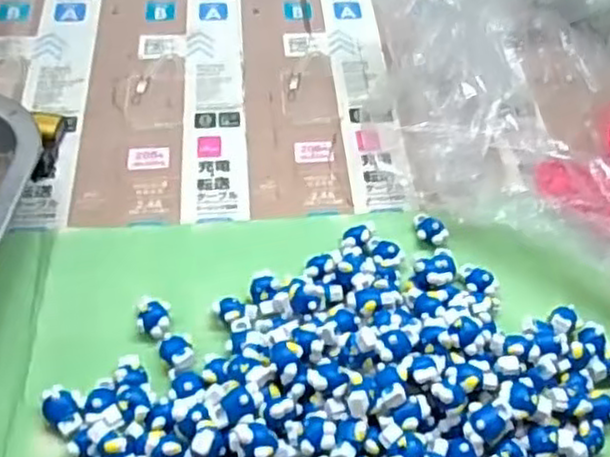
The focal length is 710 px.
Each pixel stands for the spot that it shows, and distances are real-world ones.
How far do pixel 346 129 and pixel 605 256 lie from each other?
17.0 cm

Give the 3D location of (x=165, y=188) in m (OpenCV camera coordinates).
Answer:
(-0.077, -0.023, 0.403)

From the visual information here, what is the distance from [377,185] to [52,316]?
0.18 meters

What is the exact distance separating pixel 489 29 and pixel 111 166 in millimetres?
239

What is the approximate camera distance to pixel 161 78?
454 millimetres

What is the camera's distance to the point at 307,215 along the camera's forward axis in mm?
395

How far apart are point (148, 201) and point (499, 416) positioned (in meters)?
0.21

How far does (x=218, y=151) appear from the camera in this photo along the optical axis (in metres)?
0.42

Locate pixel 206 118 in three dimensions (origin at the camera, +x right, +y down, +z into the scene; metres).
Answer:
(-0.060, -0.068, 0.437)

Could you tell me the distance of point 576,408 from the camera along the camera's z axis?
0.31m

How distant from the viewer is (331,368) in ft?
1.00

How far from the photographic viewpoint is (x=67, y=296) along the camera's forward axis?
357 millimetres

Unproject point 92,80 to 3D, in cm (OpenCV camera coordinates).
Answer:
(-13.2, -9.3, 45.2)

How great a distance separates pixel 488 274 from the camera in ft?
1.19

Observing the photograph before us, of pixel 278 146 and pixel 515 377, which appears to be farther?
pixel 278 146

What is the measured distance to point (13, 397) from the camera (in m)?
0.33

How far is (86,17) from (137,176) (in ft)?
0.49

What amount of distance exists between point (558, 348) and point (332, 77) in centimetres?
22.9

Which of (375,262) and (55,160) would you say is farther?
(55,160)

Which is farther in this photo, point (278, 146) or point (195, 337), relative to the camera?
point (278, 146)

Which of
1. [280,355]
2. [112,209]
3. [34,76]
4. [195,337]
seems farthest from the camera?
[34,76]

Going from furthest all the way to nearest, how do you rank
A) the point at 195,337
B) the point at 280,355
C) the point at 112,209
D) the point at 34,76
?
the point at 34,76 → the point at 112,209 → the point at 195,337 → the point at 280,355

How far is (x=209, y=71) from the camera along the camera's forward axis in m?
0.46
